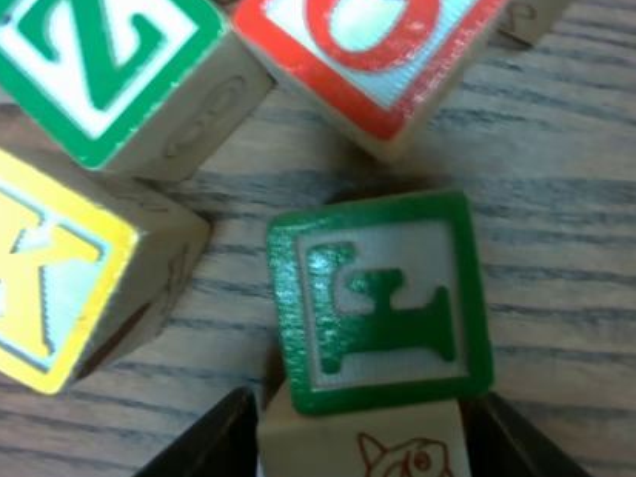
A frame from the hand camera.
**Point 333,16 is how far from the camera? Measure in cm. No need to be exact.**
About 7 cm.

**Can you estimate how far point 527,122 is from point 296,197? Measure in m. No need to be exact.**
About 0.05 m.

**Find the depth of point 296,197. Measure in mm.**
About 102 mm.

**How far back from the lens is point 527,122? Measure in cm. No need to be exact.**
About 9 cm.

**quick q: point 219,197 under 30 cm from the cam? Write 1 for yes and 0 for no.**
1

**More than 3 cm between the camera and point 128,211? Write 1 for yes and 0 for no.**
1

